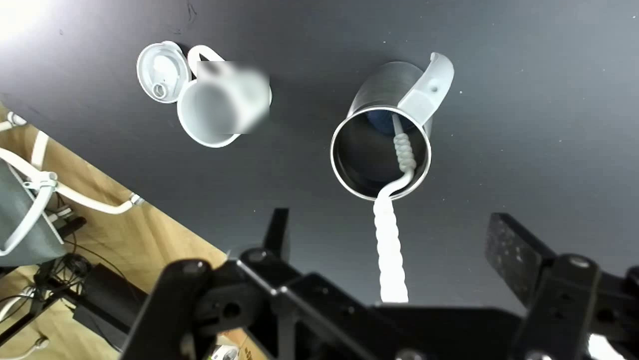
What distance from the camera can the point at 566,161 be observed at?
495mm

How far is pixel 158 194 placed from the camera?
2.271ft

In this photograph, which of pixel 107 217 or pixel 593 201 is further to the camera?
pixel 107 217

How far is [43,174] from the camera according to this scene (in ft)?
4.211

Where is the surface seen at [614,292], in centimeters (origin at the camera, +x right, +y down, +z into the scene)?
(8.9, 3.4, 11.1)

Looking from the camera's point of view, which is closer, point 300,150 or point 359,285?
point 300,150

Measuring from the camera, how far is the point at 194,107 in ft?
1.566

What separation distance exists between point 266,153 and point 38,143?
4.044 ft

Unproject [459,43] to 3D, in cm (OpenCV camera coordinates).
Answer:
(17.5, -17.6, 46.4)

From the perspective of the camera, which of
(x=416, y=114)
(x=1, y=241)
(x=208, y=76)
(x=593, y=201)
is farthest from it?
(x=1, y=241)

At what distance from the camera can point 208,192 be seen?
66.1 cm

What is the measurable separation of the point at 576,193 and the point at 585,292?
0.507 meters

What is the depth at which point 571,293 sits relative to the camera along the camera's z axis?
9.3 cm

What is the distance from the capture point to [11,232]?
1280mm

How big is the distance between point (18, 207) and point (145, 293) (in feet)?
2.910

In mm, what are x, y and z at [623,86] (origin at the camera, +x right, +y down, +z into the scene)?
(364, -115, 442)

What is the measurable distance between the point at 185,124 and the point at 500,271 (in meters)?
0.413

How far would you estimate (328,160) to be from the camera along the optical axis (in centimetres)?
57.8

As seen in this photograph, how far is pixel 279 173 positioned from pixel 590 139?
441 millimetres

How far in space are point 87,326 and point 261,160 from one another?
2063 millimetres

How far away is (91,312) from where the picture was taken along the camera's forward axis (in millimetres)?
1914

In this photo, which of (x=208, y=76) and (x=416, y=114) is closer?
(x=416, y=114)

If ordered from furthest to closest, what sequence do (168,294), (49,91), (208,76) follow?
(49,91) > (208,76) > (168,294)
